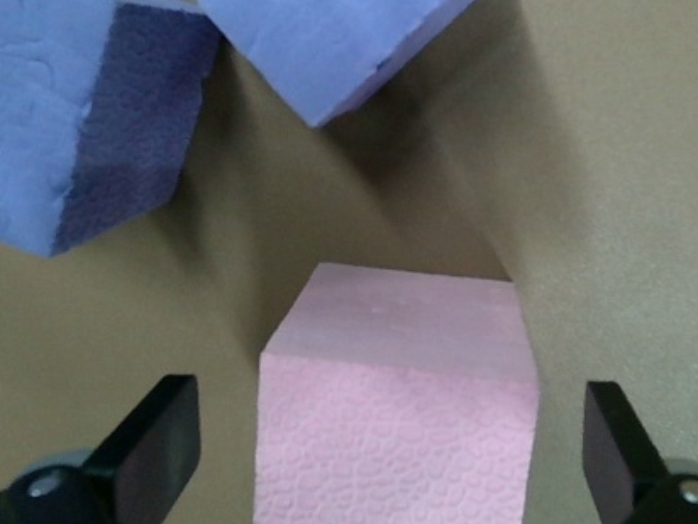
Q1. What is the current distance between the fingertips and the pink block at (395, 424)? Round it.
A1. about 3 cm

